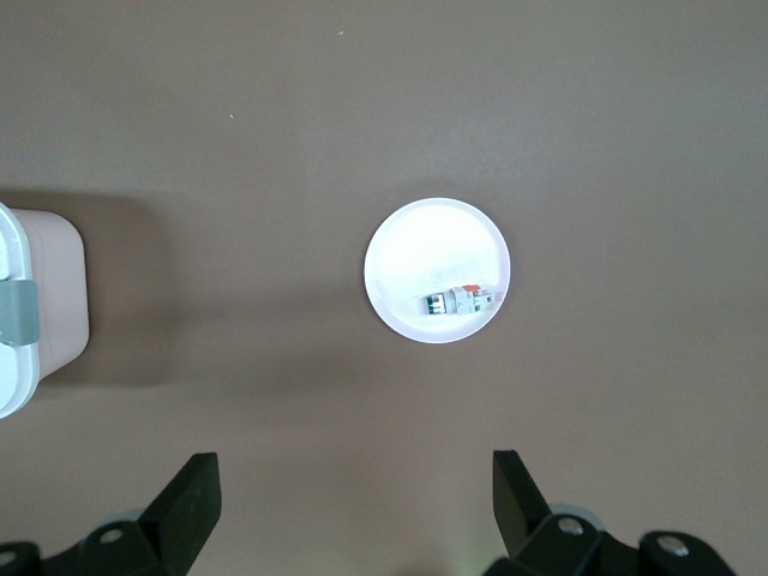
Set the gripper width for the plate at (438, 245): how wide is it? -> 7.4 inches.
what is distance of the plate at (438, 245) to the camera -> 23.5 inches.
